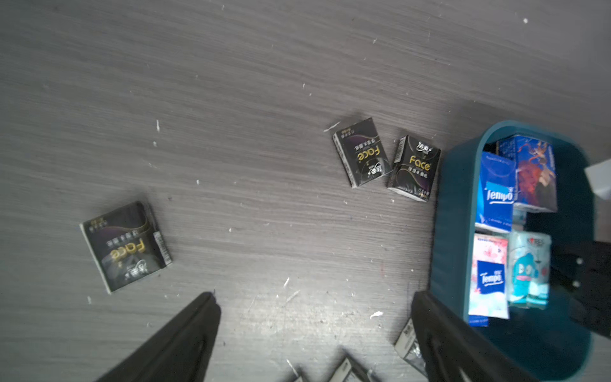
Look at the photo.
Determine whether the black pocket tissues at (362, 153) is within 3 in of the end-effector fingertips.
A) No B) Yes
A) No
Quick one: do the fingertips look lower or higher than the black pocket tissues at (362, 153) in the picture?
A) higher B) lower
B) lower
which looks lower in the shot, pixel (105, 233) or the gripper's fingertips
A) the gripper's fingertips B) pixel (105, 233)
A) the gripper's fingertips
